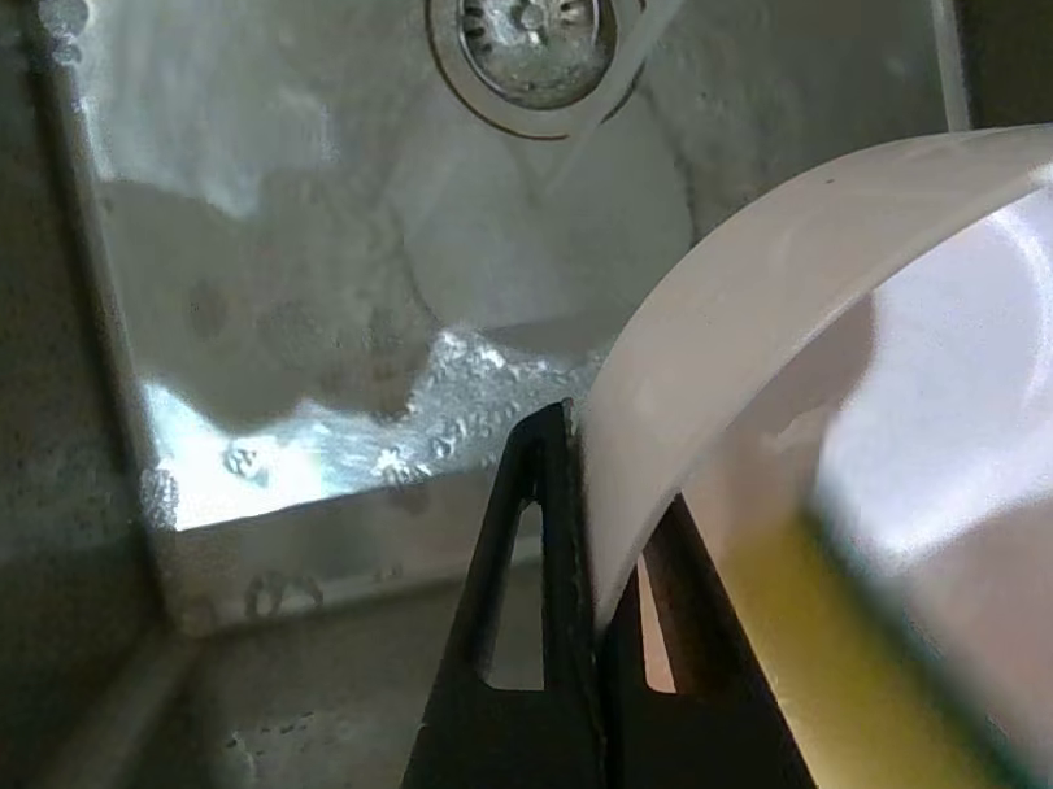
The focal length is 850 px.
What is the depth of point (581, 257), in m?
0.444
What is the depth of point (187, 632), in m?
0.400
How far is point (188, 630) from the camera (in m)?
0.401
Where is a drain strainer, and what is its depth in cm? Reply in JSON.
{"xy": [523, 46], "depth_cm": 43.6}
